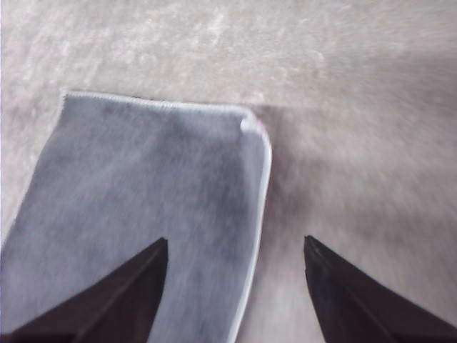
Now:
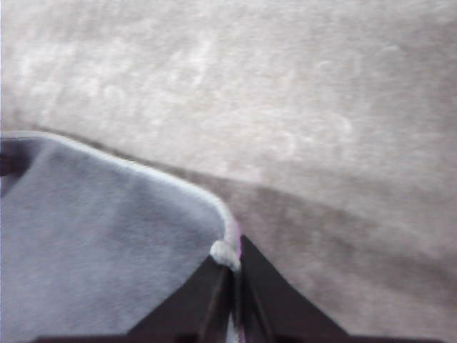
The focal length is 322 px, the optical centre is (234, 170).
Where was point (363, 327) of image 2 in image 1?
[333, 174]
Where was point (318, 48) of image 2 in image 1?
[300, 11]
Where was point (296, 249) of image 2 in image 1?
[290, 138]
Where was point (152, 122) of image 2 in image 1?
[180, 75]
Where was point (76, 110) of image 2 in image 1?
[116, 75]
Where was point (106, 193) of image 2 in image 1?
[147, 127]
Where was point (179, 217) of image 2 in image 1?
[206, 133]
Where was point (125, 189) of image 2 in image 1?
[162, 121]
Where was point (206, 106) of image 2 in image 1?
[222, 58]
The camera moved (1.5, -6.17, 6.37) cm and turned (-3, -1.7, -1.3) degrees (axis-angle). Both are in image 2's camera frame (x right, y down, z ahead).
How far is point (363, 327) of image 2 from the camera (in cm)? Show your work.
In image 1: (333, 174)
Lens distortion: small
With the camera's turn undone = (333, 174) rotated by (3, 1.7, 1.3) degrees = (344, 159)
Disparity in y = 159 - 327 = -168 px
Pixels from centre = 159 - 170 = -11 px
Depth = (focal length * move down - pixels from centre * move ahead) / disparity = (322 * (-6.17) - (-11) * 6.37) / (-168) = (-1986.74 - (-70.07)) / (-168) = -1916.67 / (-168) = 11.4 cm
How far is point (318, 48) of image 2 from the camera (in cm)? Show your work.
In image 1: (300, 11)
Lens distortion: small
With the camera's turn undone = (300, 11) rotated by (3, 1.7, 1.3) degrees = (316, -10)
Disparity in y = -10 - 48 = -58 px
Pixels from centre = -10 - 170 = -180 px
Depth = (focal length * move down - pixels from centre * move ahead) / disparity = (322 * (-6.17) - (-180) * 6.37) / (-58) = (-1986.74 - (-1146.6)) / (-58) = -840.14 / (-58) = 14.5 cm
